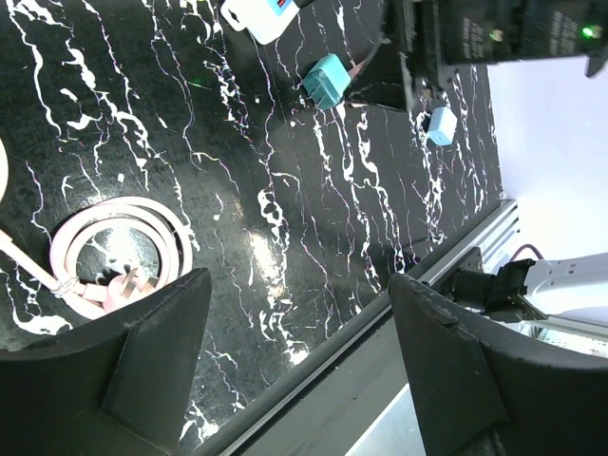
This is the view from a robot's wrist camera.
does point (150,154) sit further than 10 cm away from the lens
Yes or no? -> Yes.
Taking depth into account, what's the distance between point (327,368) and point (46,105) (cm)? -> My estimate is 39.6 cm.
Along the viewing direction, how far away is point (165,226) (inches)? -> About 12.6 in.
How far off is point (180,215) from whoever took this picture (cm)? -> That's 33.0 cm.
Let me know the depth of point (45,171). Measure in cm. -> Maybe 26.3 cm.
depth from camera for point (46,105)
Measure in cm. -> It's 26.1 cm away.
